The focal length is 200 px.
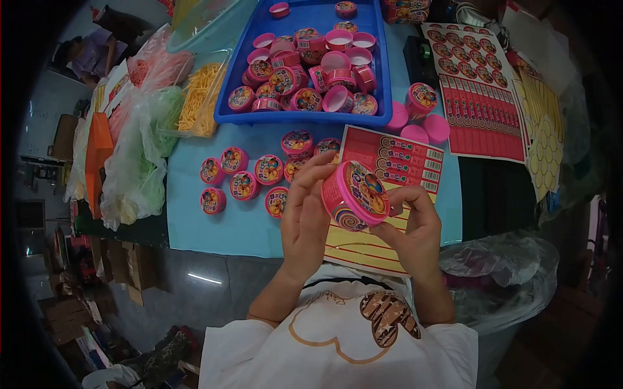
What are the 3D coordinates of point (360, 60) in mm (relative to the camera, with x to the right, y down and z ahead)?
(101, -343, 393)

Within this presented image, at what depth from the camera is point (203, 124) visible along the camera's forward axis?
42.3 cm

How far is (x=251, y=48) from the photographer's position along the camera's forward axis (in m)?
0.400

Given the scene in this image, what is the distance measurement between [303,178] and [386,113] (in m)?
0.246

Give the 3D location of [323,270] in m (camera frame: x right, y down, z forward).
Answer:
(0.009, 0.150, 0.407)

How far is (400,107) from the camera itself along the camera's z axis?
1.216 ft

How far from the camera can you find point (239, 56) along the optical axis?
1.232 ft

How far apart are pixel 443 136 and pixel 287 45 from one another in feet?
1.394

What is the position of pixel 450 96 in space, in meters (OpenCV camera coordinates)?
(0.316, -0.249, 0.354)

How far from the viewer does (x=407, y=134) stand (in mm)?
363

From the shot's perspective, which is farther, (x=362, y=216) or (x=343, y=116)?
(x=343, y=116)

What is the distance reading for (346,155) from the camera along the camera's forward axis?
1.244 ft

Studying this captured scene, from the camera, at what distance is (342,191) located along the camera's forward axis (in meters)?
0.157

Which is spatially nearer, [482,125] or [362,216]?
[362,216]

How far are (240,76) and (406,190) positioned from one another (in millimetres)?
468

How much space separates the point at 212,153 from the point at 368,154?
384 mm

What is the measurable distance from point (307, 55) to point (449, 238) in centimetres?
53.0

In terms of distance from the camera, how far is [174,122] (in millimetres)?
427

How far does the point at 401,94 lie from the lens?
15.47 inches

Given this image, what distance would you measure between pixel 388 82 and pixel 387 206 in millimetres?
284

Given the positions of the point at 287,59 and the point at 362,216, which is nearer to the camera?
the point at 362,216
